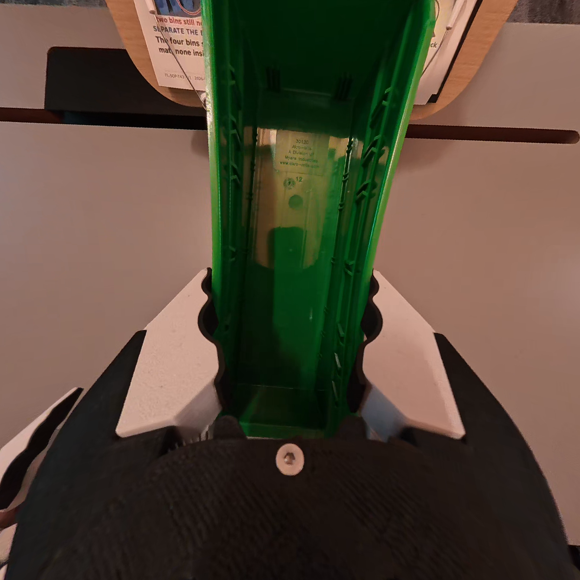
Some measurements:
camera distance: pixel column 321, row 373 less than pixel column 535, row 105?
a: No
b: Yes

b

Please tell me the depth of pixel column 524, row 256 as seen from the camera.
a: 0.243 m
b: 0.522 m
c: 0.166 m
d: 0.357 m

d

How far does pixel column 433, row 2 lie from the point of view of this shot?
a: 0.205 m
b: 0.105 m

b

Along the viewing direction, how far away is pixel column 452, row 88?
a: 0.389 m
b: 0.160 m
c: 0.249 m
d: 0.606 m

c

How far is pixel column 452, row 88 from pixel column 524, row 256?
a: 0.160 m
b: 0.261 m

b

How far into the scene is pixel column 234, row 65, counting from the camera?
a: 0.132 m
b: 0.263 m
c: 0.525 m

a

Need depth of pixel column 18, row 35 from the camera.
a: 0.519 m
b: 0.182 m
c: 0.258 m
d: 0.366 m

d

